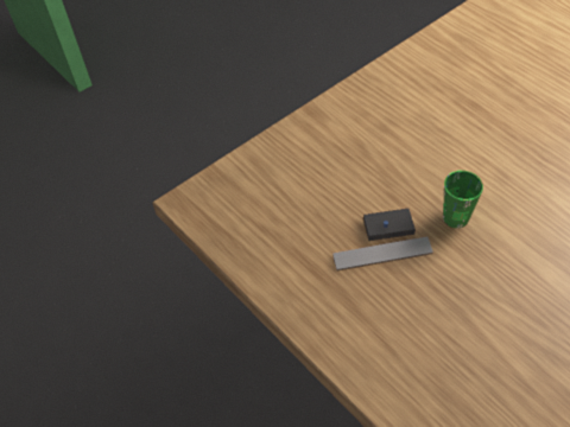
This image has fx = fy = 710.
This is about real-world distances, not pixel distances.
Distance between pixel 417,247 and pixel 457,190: 3.6 in
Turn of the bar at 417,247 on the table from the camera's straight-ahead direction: 84 degrees
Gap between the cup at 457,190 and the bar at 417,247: 1.4 in
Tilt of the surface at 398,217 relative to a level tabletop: 0 degrees
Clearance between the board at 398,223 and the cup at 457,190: 1.6 in
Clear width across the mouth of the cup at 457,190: 1.8 in
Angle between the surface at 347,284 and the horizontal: 0 degrees
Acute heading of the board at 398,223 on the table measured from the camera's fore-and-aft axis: 86 degrees
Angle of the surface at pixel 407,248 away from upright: 90 degrees
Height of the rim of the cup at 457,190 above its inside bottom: 2.4 in
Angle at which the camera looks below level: 53 degrees
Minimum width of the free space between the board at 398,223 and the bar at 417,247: 0.4 in
